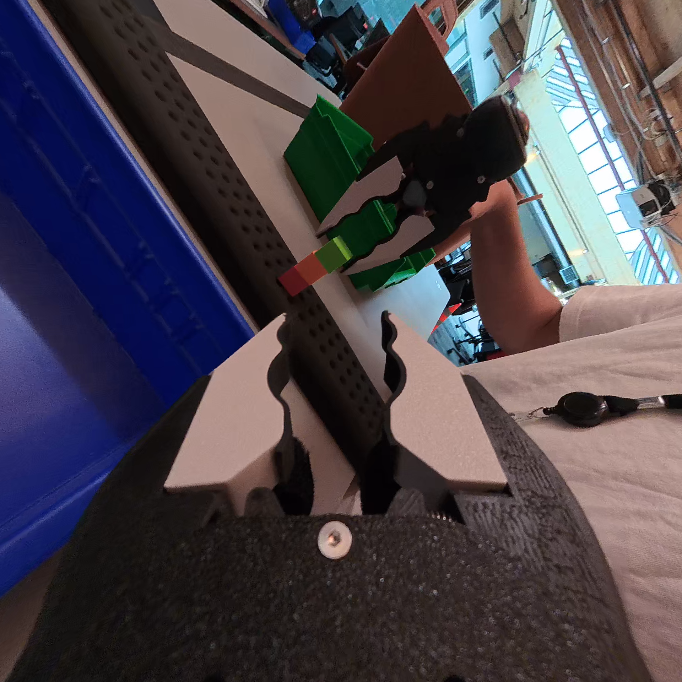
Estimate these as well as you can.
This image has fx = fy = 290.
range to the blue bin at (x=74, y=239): 176 millimetres
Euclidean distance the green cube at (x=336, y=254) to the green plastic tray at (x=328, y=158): 258 millimetres
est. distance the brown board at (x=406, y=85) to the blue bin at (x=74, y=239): 633 millimetres
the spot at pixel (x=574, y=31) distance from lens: 3656 millimetres
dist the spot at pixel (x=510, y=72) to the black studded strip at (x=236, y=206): 7033 millimetres
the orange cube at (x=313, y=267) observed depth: 292 millimetres
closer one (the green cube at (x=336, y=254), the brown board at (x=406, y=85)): the green cube
